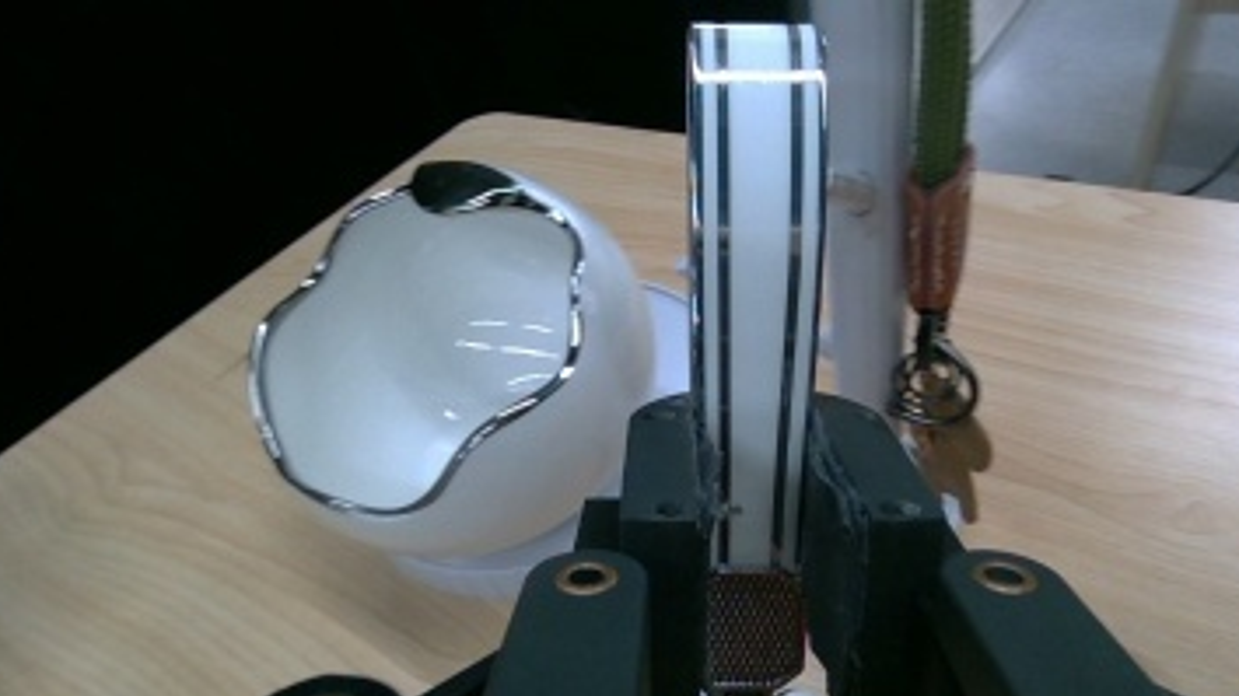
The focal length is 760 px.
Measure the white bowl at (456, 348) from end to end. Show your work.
Real size ≈ 12.2 cm
Edges: (333, 527), (586, 214)
Size in the image = √((586 − 333)² + (527 − 214)²) = 402 px
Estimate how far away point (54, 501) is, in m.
0.357
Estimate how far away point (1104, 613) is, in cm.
22.9
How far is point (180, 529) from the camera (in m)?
0.327
